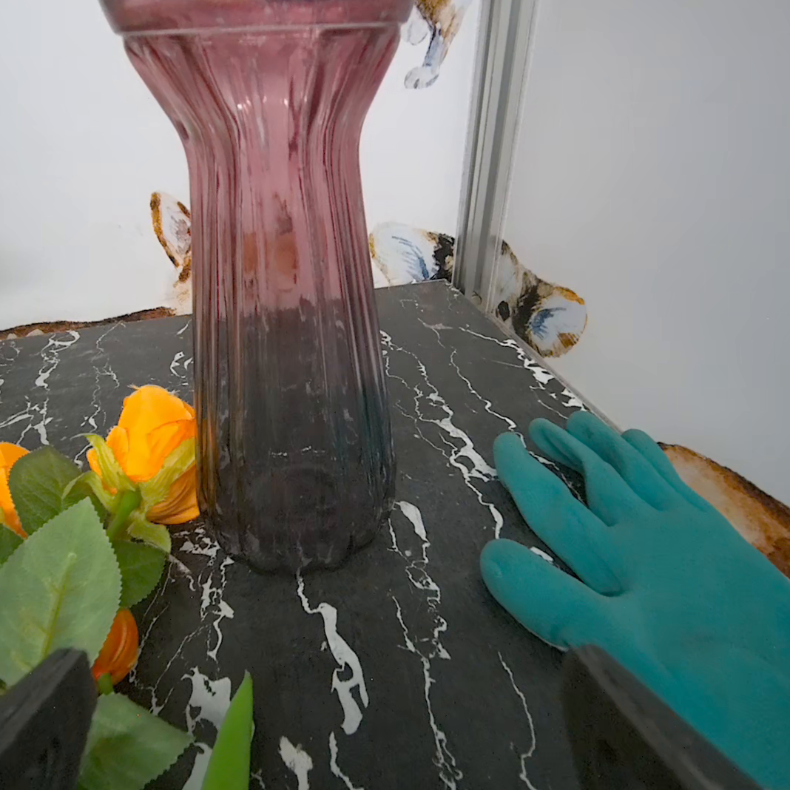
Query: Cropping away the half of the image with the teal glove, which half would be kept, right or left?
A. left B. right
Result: A
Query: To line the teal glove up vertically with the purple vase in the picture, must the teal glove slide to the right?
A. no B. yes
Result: A
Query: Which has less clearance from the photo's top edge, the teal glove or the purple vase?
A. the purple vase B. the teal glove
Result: A
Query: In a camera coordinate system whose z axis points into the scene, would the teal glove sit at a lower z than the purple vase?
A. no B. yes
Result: A
